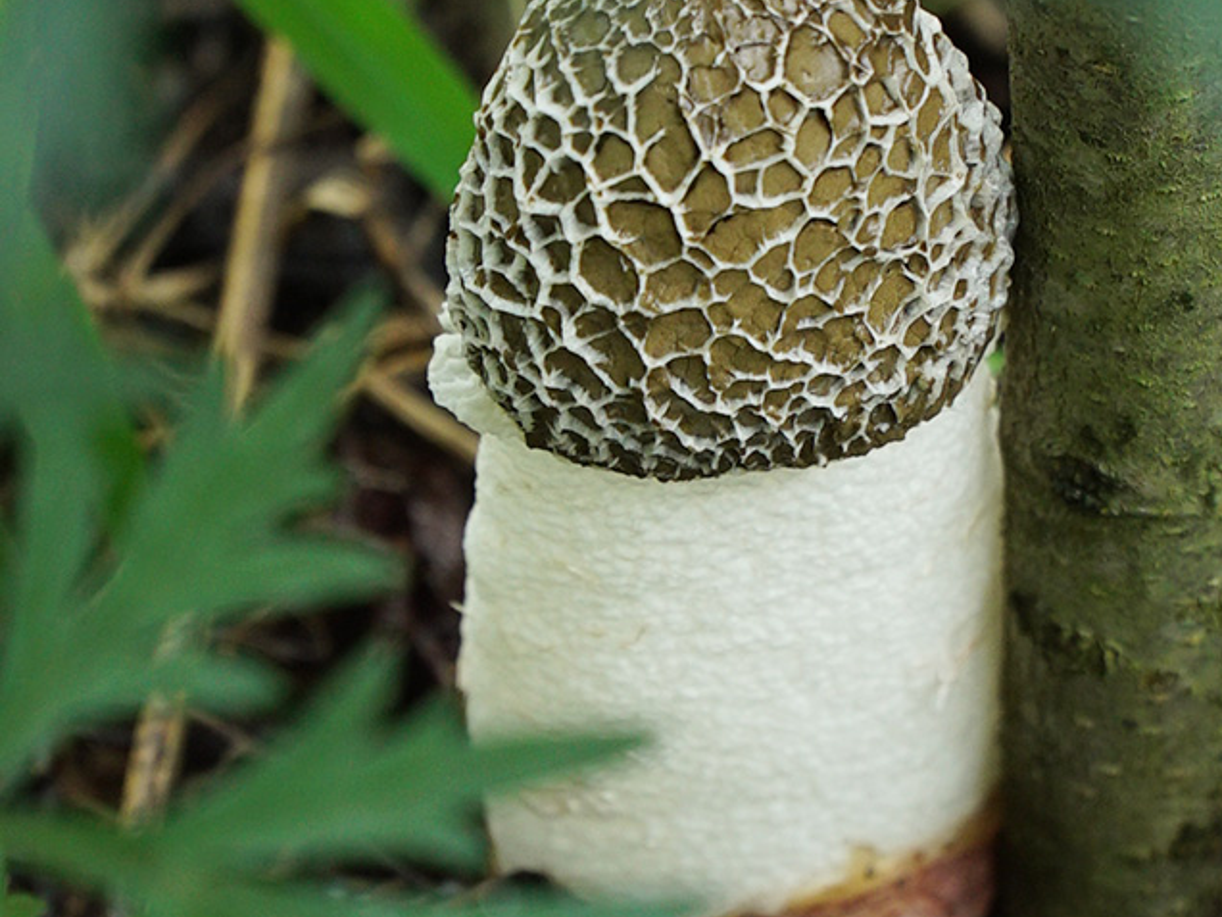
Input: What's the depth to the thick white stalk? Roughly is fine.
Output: roughly 224 millimetres
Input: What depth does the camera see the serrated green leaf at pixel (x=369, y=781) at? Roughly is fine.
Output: roughly 157 millimetres
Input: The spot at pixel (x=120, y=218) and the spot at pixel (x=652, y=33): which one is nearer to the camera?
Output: the spot at pixel (x=652, y=33)
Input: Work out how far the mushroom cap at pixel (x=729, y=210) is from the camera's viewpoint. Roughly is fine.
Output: roughly 193 millimetres
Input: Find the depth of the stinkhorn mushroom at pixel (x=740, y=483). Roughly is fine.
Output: roughly 212 millimetres
